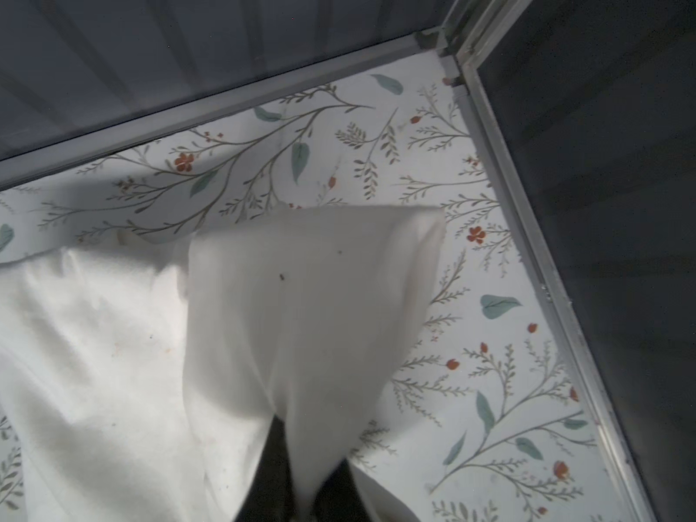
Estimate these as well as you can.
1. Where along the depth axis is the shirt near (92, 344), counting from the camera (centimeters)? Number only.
16.1
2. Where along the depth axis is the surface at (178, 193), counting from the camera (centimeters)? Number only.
21.6
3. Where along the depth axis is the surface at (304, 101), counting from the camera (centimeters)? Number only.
24.0
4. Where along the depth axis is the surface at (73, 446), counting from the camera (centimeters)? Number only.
17.1
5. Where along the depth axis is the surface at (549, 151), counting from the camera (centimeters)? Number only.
27.9
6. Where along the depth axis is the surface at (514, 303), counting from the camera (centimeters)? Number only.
25.4
